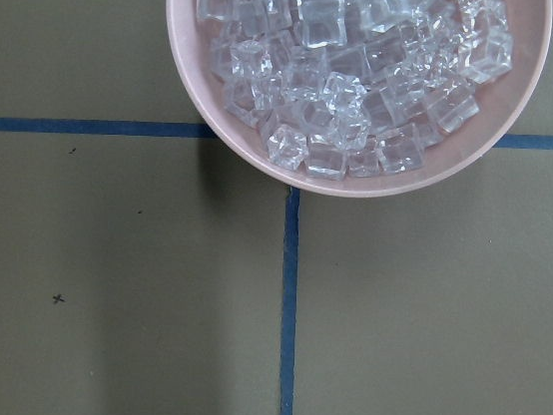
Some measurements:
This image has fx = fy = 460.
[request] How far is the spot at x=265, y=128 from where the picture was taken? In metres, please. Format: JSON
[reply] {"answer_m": 0.287}
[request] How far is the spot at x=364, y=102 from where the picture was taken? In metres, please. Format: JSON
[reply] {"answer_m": 0.275}
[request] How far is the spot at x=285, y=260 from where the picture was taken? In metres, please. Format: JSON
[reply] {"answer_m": 0.337}
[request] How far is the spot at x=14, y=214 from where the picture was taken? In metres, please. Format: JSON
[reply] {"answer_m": 0.339}
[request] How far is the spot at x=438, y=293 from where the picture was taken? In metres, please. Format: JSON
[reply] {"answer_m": 0.336}
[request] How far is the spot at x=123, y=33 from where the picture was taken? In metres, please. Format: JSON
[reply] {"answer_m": 0.339}
